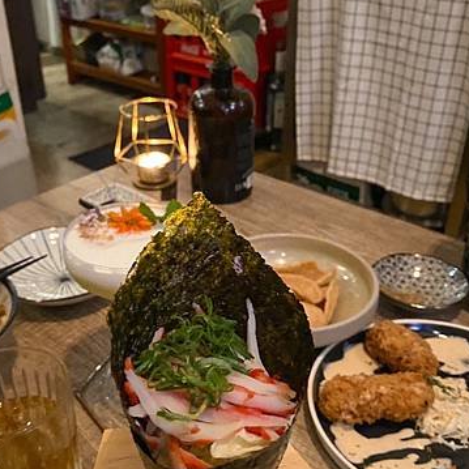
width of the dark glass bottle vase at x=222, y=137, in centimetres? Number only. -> 6.0
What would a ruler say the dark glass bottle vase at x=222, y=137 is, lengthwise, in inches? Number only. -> 5.4
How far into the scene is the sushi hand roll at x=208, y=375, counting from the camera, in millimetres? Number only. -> 382
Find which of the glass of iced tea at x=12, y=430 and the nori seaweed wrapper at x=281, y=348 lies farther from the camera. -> glass of iced tea
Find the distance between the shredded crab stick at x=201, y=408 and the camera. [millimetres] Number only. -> 379
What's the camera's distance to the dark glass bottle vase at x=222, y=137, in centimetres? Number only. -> 90.1
